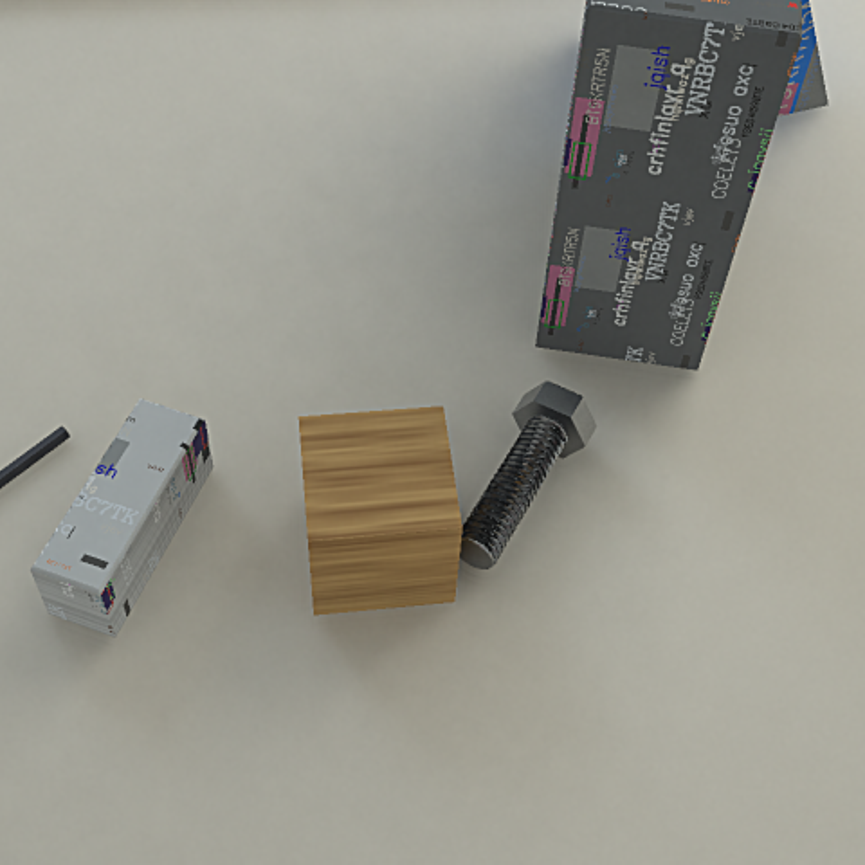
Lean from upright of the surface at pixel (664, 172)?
around 0°
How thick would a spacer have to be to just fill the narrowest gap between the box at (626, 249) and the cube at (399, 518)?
around 55mm
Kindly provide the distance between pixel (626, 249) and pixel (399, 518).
around 96mm
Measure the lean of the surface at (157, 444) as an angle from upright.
around 90°
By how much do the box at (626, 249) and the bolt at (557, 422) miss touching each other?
around 23mm
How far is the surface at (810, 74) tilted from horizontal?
around 90°
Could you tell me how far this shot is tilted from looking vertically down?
around 36°
